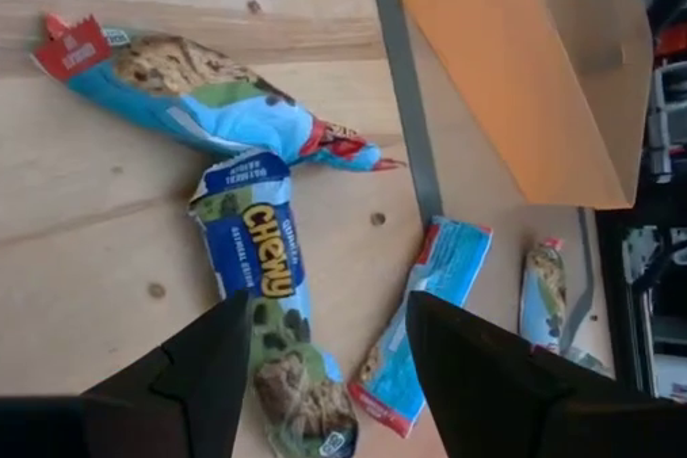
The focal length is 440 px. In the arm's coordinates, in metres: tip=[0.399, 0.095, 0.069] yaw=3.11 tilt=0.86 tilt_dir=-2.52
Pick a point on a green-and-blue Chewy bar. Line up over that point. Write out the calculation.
Green-and-blue Chewy bar: pixel (264, 279)
Spot straight below the gripper: (188, 299)
Offset right in the picture ≈ 0.017 m
Offset up in the picture ≈ 0.008 m
Picture right, in the arm's axes = (cos(yaw), sin(yaw)) = (cos(3.11), sin(3.11)) = (-1.000, 0.032)
Picture up, in the arm's axes = (-sin(yaw), cos(yaw)) = (-0.032, -1.000)
Move = offset right * picture right + offset up * picture up = 0.017 * (-1.000, 0.032) + 0.008 * (-0.032, -1.000) = (-0.017, -0.007) m
New position = tip + move = (0.399, 0.095) + (-0.017, -0.007) = (0.382, 0.088) m
Length of the move = sqrt((-0.017)^2 + (-0.007)^2) = 0.018 m
Lined up to begin with (within 0.02 m)? 0.018 < 0.02, so yes
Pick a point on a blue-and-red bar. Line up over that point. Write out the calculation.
Blue-and-red bar: pixel (207, 102)
Spot straight below the gripper: (188, 299)
Offset right in the picture ≈ -0.011 m (measured parallel to the ground, though from here the point appears right of the landing spot)
Offset up in the picture ≈ 0.063 m
Picture right, in the arm's axes = (cos(yaw), sin(yaw)) = (cos(3.11), sin(3.11)) = (-1.000, 0.032)
Picture up, in the arm's axes = (-sin(yaw), cos(yaw)) = (-0.032, -1.000)
Move = offset right * picture right + offset up * picture up = -0.011 * (-1.000, 0.032) + 0.063 * (-0.032, -1.000) = (0.009, -0.063) m
New position = tip + move = (0.399, 0.095) + (0.009, -0.063) = (0.408, 0.032) m
Length of the move = sqrt(0.009^2 + (-0.063)^2) = 0.064 m
Lined up to begin with (within 0.02 m)? 0.064 >= 0.02, so no
